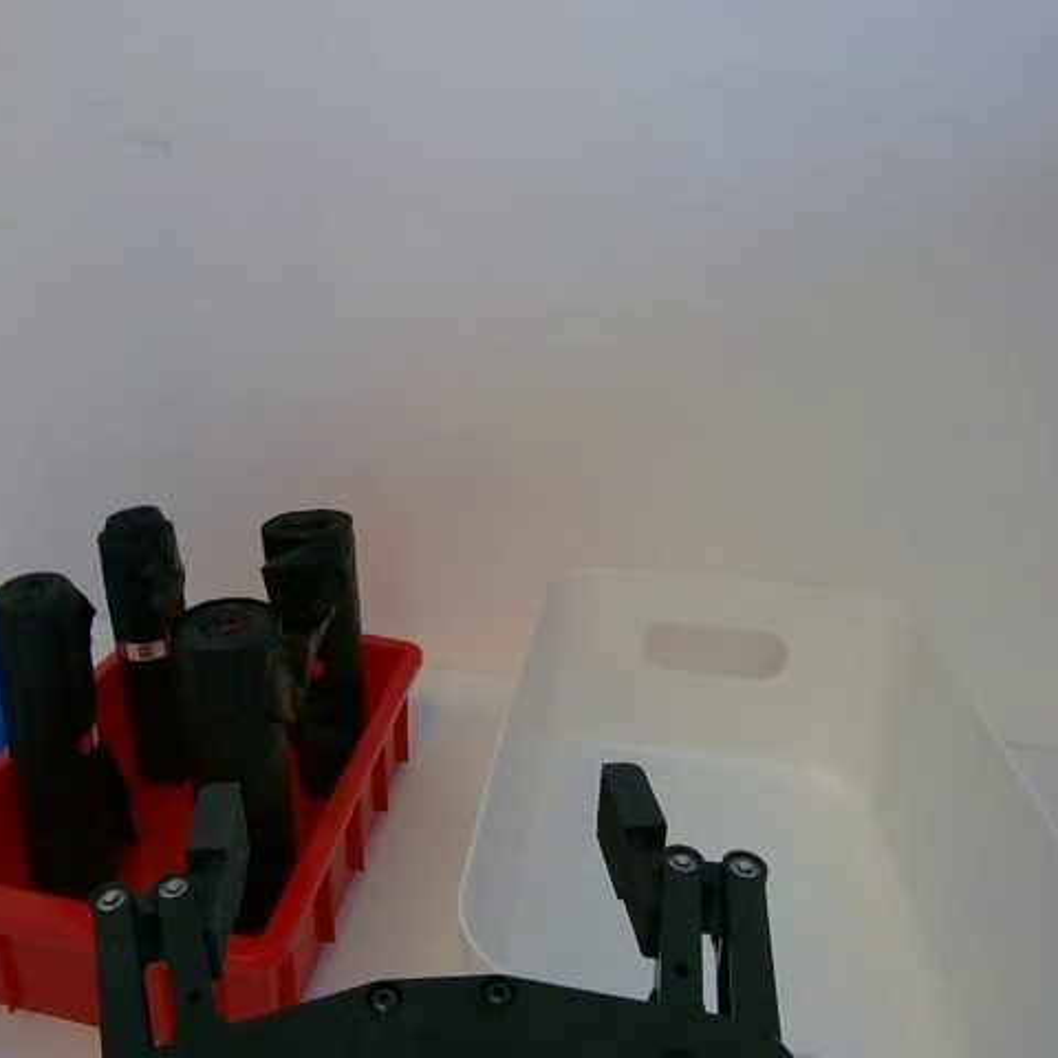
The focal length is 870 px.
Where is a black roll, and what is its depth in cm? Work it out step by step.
Position in the image: (76, 805)
Endpoints: (9, 744), (96, 729)
Size in the image = √((96 - 9)² + (744 - 729)²) = 88 px
Actual size ≈ 3.7 cm
Depth = focal length × actual size / size in the image = 870 × 3.7 / 88 = 36.6 cm
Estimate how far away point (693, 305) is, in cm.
48.3
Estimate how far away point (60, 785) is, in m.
0.387
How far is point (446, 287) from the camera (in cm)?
51.9
